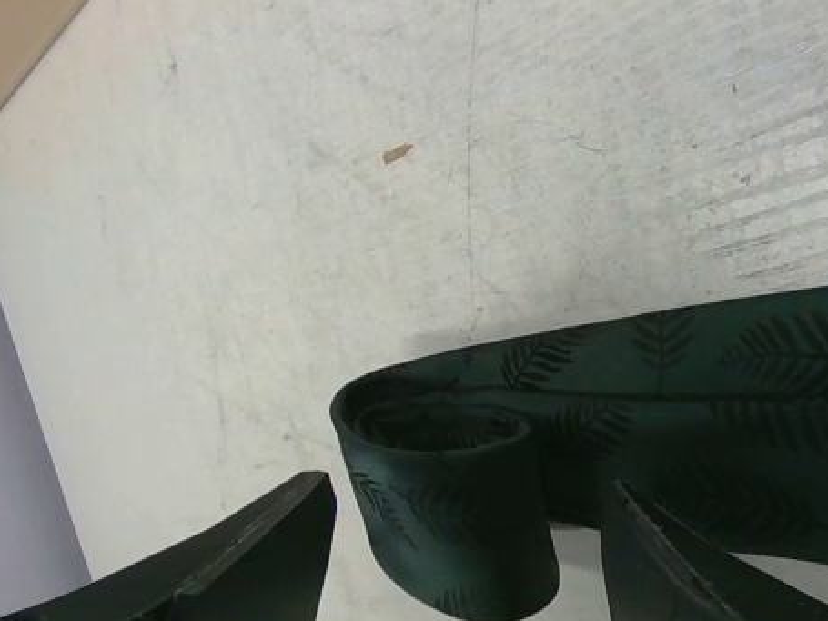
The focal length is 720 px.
Is the small roll @ 455,516 left or right of the gripper, and by how much (centimeters)? Just the number. Use signs: + is right.
=> -0.2
